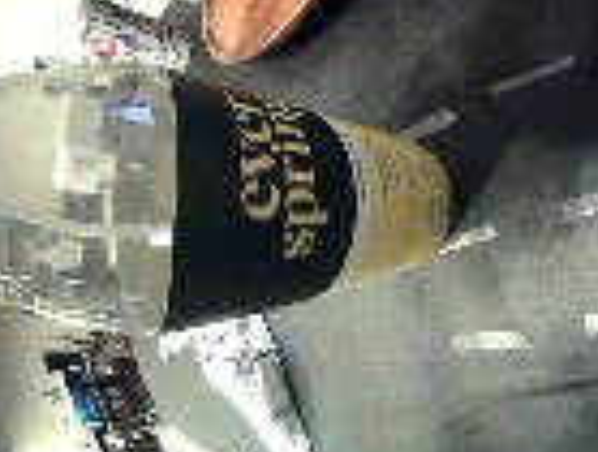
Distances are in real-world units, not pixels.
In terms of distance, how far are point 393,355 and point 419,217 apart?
0.118 m

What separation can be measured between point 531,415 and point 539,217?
0.121m

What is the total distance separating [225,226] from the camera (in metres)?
0.081

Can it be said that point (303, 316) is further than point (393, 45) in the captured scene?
Yes

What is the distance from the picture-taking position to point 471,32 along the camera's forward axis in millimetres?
150

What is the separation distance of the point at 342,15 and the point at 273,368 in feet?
1.048

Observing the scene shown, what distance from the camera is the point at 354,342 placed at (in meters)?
0.243

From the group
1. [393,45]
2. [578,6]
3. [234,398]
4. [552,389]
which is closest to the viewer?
[578,6]

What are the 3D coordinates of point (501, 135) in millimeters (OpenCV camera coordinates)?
(106, -47, 144)

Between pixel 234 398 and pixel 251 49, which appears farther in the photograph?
pixel 234 398

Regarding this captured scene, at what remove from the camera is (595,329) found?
11.6cm

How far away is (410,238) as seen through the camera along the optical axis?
0.147 metres

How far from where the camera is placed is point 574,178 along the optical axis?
0.117 m

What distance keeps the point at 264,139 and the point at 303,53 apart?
0.704 ft

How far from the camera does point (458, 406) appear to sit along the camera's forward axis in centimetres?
18.3

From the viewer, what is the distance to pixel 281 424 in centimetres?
29.8

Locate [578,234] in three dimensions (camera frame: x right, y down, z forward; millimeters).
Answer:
(132, 11, 118)

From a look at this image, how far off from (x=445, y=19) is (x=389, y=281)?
0.179 meters

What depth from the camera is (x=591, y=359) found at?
11.8cm

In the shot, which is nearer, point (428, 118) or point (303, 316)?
point (428, 118)

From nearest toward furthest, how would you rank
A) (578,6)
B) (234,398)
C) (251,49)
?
(578,6) < (251,49) < (234,398)

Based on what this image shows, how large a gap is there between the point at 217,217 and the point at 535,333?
16.5 cm

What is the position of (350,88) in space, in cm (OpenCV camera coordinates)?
(3.4, -10.1, 22.7)
